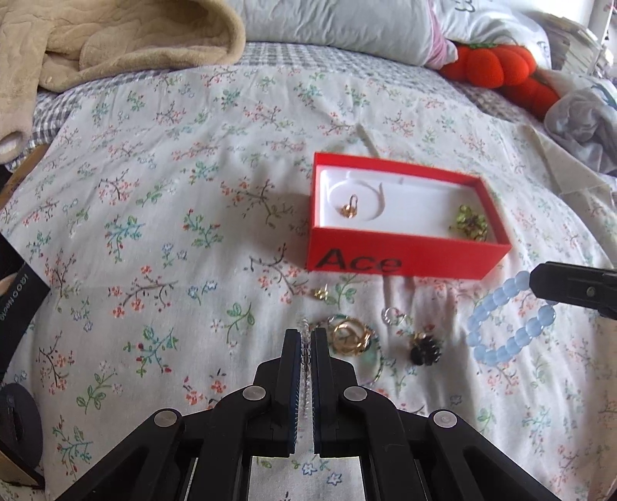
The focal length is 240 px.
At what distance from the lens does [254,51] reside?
0.497 metres

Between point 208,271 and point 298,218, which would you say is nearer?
point 208,271

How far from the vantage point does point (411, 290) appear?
241 mm

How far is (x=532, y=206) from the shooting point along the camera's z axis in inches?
13.34

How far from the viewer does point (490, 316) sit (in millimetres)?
224

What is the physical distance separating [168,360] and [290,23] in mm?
745

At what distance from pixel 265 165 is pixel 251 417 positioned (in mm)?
286

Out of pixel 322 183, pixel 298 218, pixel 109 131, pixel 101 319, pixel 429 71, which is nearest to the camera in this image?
pixel 101 319

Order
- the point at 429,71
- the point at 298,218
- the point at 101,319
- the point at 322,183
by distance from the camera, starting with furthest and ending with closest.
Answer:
the point at 429,71
the point at 298,218
the point at 322,183
the point at 101,319

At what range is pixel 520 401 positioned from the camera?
172 millimetres

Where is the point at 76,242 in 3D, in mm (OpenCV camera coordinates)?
(-240, -17, 218)

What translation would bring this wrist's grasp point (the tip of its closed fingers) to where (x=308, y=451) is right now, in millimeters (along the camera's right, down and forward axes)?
(0, 90, 23)

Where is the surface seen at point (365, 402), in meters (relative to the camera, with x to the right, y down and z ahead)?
(0.016, 0.041, 0.072)

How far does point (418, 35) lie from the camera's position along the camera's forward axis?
0.515m

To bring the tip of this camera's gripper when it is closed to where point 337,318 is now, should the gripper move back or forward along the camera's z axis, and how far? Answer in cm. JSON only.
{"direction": "forward", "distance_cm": 8.9}

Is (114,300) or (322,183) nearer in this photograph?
(114,300)

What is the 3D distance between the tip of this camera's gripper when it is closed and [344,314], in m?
0.096

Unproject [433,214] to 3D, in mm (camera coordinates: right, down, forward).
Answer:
(116, -41, 244)

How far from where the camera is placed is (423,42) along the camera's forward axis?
0.530m

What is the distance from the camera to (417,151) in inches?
14.98

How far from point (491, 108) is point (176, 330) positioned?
81.6cm

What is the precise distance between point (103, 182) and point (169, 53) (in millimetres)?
313

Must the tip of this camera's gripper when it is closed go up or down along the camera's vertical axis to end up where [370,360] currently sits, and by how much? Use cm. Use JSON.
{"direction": "down", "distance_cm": 4.2}

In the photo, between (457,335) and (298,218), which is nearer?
(457,335)

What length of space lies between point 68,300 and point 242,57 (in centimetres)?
51.8

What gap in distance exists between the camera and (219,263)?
0.228m

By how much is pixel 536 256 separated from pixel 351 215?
266 millimetres
